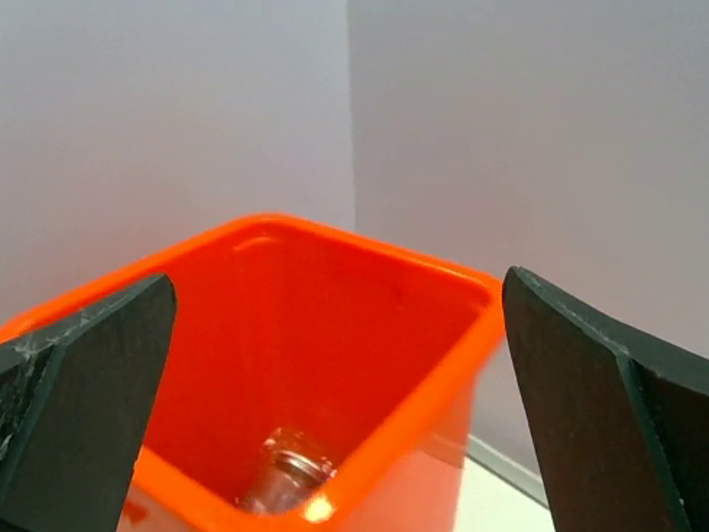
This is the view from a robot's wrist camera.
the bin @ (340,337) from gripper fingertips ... 429 millimeters.
